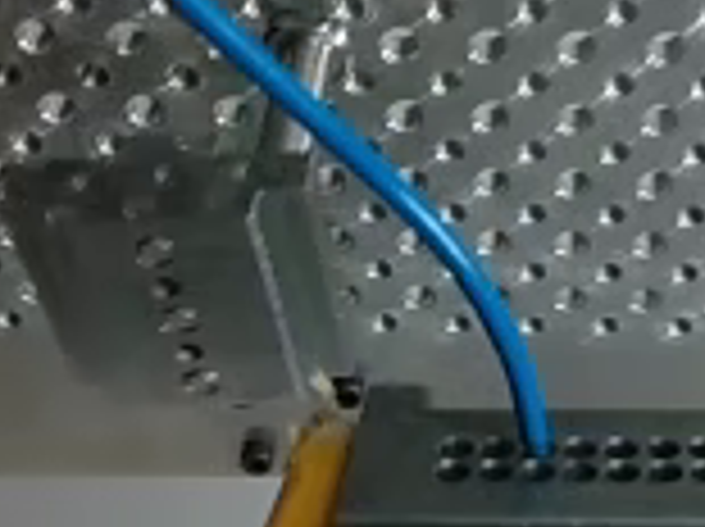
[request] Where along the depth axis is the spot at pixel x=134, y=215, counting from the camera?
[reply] 0.198 meters
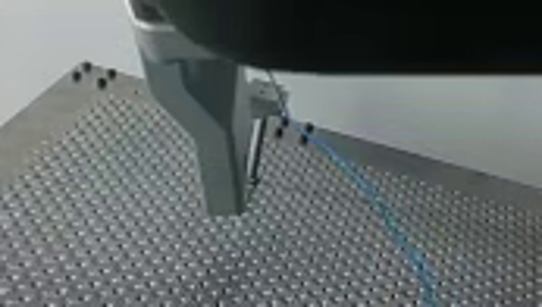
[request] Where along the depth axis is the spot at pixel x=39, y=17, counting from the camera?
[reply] 1.657 meters
